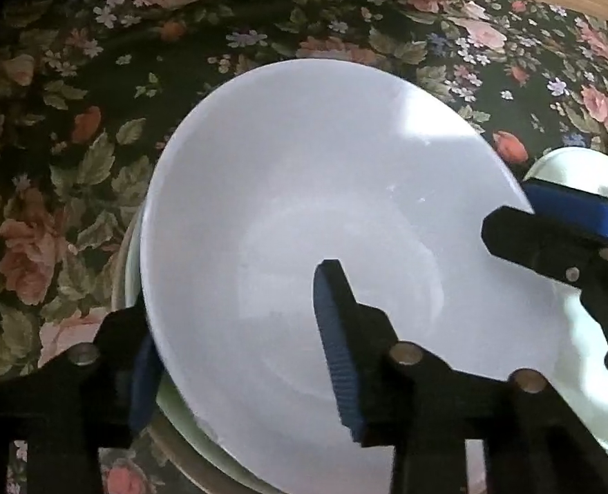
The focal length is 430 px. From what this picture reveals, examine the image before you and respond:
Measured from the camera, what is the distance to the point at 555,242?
11.9 centimetres

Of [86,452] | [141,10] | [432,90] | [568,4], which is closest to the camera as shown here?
[86,452]

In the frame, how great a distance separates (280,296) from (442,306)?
63mm

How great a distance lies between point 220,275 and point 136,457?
0.299 ft

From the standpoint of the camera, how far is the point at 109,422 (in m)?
0.067

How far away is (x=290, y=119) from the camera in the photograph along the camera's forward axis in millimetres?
139

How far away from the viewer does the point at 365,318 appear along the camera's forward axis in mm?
98

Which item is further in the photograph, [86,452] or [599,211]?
[599,211]

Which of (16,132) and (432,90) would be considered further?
(432,90)

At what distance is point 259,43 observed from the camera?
252mm

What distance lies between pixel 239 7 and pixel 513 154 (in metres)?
0.215

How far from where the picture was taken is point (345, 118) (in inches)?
5.83

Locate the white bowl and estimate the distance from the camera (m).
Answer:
[260, 250], 0.146 m

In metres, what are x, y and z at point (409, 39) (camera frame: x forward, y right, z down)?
(0.284, 0.084, -0.151)

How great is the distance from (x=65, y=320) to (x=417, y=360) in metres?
0.150

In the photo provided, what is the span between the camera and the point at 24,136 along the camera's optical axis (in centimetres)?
18.4

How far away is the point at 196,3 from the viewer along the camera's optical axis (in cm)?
22.8

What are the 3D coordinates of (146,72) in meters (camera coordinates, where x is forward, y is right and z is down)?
(0.222, -0.093, -0.101)
